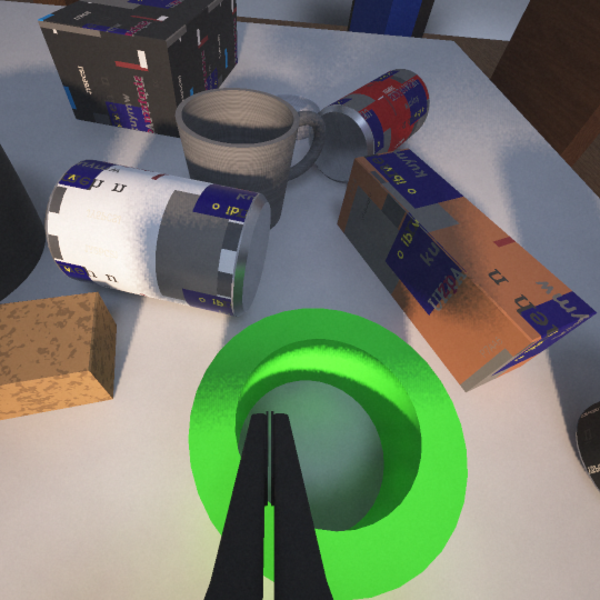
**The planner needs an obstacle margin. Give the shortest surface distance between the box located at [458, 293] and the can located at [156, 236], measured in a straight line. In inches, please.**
3

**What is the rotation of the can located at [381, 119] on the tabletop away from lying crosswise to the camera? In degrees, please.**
54

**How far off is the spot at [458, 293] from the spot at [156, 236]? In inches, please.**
6

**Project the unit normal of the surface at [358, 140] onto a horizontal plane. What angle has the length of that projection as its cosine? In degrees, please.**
0

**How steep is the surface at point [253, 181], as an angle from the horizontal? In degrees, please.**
85

